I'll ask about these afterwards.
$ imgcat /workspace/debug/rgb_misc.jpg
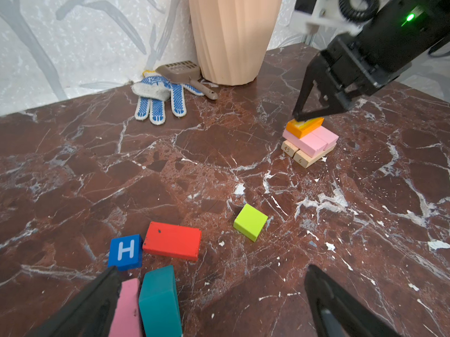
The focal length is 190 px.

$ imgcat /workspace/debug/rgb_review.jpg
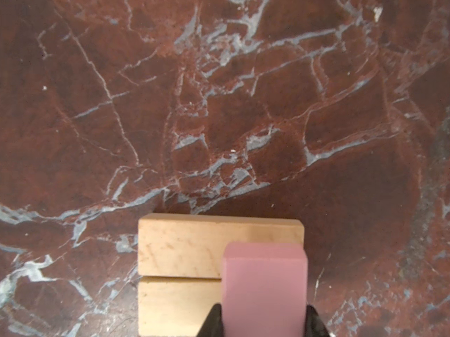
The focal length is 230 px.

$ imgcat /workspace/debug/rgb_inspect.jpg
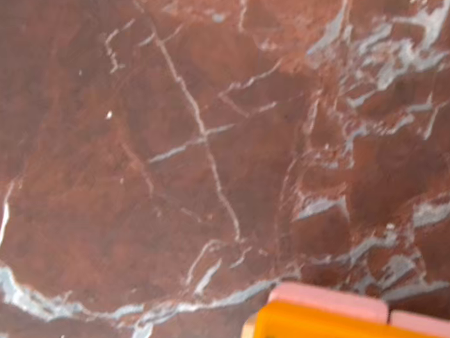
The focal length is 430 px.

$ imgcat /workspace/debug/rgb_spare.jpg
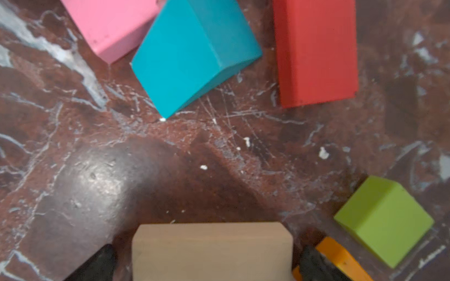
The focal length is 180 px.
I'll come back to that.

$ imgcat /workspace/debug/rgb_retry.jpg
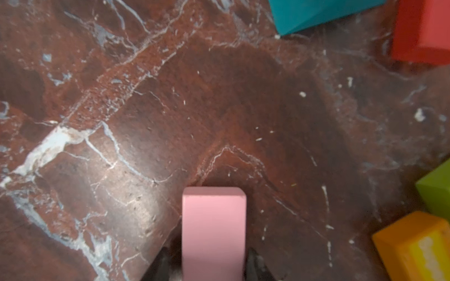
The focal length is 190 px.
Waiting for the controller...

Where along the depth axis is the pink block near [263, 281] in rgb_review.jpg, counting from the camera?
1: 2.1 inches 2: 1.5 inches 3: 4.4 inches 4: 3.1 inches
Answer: 4: 3.1 inches
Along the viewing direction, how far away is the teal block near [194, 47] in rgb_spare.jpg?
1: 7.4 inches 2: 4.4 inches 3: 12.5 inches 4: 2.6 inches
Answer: 4: 2.6 inches
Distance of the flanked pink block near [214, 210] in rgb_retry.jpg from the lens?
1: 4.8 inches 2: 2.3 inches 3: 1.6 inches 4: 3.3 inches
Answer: 4: 3.3 inches
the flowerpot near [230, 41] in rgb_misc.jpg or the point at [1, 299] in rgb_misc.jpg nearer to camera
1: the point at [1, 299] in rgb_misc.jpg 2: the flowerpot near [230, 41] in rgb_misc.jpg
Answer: 1: the point at [1, 299] in rgb_misc.jpg
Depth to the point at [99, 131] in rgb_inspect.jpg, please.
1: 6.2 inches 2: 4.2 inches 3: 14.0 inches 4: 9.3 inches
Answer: 1: 6.2 inches
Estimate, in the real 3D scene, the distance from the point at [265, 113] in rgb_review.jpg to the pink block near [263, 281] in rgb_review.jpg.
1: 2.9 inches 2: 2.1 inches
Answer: 1: 2.9 inches
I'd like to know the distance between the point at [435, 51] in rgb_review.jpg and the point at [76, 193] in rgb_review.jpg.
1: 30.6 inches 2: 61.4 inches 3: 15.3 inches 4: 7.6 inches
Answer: 4: 7.6 inches
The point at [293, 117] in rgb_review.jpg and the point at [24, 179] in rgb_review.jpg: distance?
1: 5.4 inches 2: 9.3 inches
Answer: 1: 5.4 inches
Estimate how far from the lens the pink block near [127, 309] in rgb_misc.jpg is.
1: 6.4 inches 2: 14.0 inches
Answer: 1: 6.4 inches
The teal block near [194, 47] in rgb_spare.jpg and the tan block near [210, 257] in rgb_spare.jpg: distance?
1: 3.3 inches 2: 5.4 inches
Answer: 1: 3.3 inches
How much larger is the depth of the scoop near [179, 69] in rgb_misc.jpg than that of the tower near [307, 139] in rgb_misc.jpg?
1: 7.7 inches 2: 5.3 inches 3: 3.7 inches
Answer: 2: 5.3 inches
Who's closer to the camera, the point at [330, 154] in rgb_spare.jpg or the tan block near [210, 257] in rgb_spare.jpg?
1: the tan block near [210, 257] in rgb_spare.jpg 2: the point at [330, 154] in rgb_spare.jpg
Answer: 1: the tan block near [210, 257] in rgb_spare.jpg
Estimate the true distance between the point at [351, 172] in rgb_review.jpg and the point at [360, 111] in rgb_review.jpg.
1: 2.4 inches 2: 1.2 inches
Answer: 2: 1.2 inches
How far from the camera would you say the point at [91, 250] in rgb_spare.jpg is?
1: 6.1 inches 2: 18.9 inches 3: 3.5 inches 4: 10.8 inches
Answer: 3: 3.5 inches
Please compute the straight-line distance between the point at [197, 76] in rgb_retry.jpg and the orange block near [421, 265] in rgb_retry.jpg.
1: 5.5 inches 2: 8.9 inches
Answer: 1: 5.5 inches
